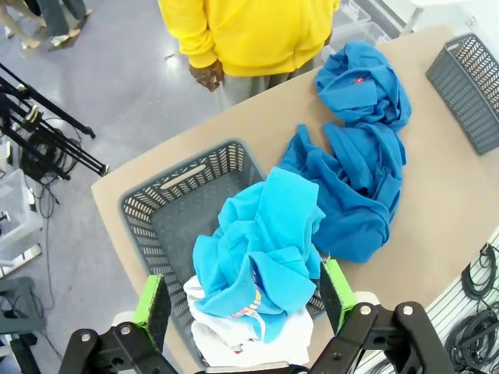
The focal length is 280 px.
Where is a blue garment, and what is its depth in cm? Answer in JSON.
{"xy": [267, 222], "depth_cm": 37.5}
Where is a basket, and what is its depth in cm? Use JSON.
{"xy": [463, 73], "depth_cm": 50.2}
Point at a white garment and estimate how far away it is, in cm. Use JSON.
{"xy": [228, 342], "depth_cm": 35.1}
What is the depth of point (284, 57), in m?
0.70
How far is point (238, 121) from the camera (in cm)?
58.0
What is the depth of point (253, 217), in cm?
38.9
